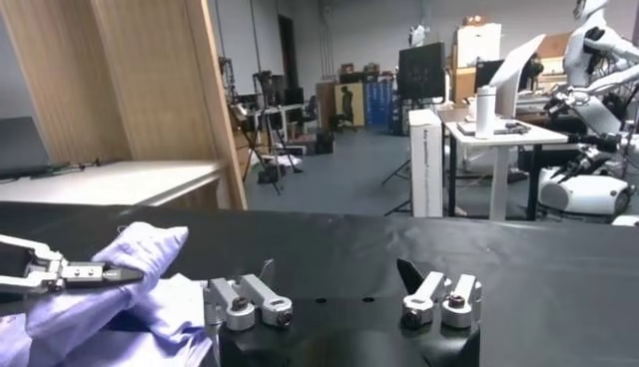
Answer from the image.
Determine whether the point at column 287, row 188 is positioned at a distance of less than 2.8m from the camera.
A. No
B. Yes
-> A
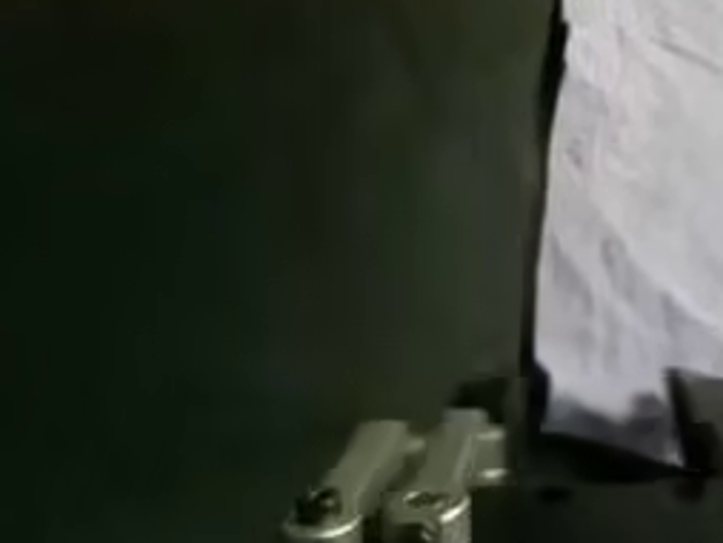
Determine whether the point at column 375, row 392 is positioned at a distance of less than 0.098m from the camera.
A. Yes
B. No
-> B
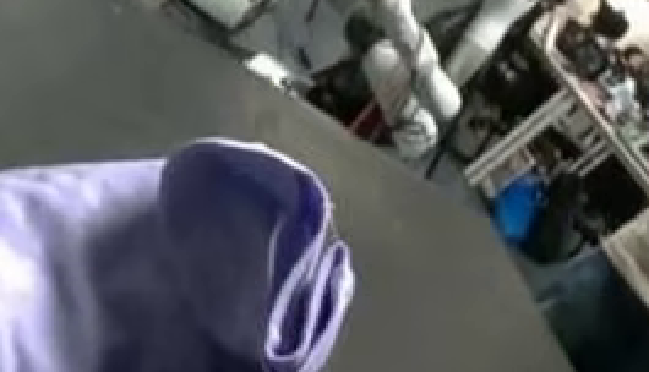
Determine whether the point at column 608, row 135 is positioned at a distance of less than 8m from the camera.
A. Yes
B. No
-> A
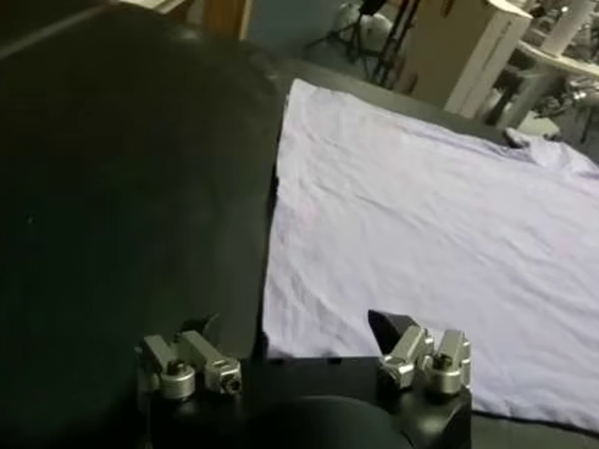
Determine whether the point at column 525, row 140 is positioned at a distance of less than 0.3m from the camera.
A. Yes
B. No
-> B
